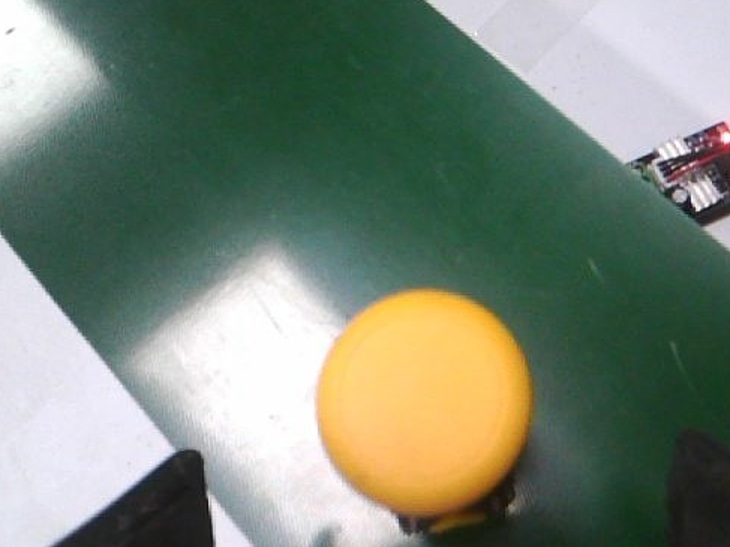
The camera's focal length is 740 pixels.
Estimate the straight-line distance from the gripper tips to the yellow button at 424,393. 2.6 cm
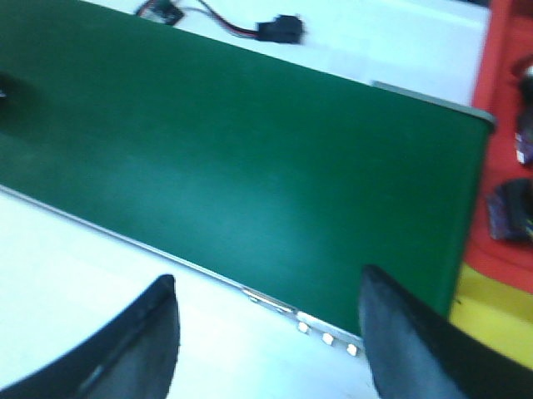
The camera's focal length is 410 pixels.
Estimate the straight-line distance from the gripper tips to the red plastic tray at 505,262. 21.4 cm
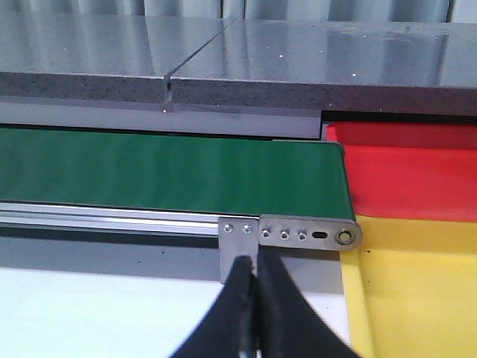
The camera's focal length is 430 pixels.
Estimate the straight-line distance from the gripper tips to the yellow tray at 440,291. 29.7 cm
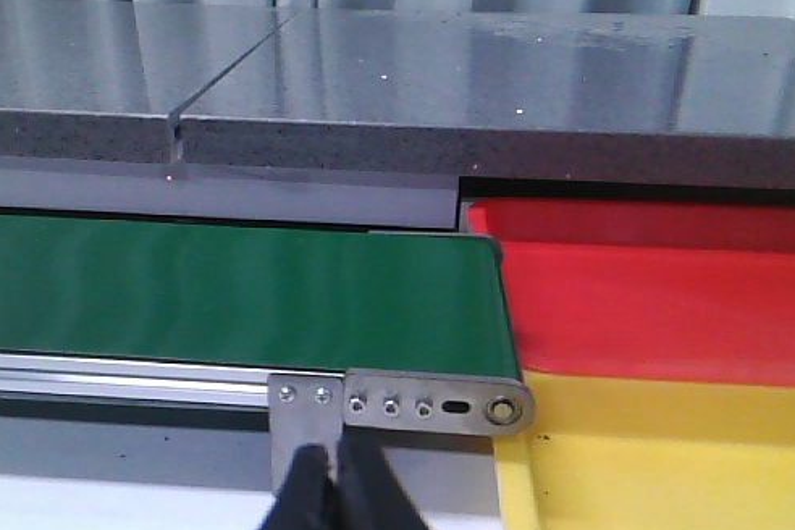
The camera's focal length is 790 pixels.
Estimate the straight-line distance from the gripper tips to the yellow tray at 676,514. 29.5 cm
